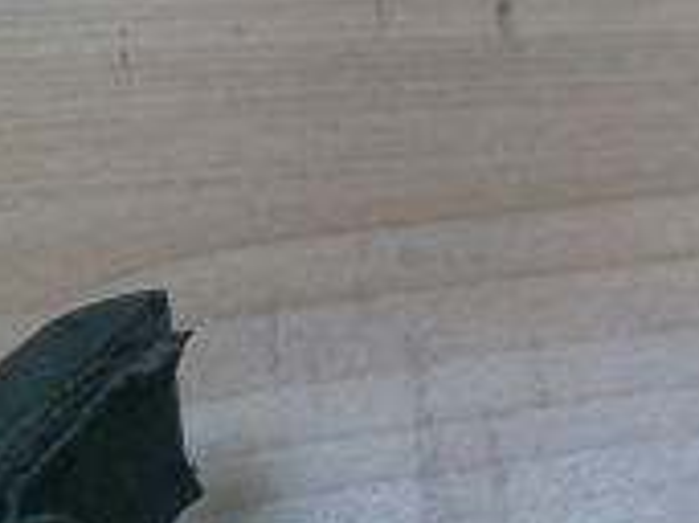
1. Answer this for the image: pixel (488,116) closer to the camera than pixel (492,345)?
nope
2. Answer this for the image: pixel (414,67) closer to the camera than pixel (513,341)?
nope
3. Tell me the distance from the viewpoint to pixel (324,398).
Around 12.1 centimeters.
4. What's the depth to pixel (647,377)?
Maybe 11.9 centimeters.
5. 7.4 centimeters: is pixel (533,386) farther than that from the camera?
yep
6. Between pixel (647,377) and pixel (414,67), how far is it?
They're about 6.5 centimeters apart.
